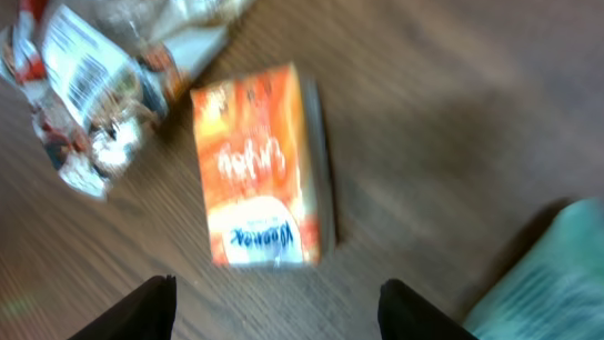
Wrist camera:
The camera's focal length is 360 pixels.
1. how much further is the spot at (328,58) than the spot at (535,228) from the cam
Approx. 0.027 meters.
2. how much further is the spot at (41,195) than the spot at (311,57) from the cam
Approx. 0.075 meters.
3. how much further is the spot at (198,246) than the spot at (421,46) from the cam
Approx. 0.042 meters.
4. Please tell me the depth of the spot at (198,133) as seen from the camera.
Approx. 0.149 meters.
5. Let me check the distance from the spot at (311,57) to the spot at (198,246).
Approx. 0.108 meters.
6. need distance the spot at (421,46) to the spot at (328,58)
Approx. 0.037 meters.
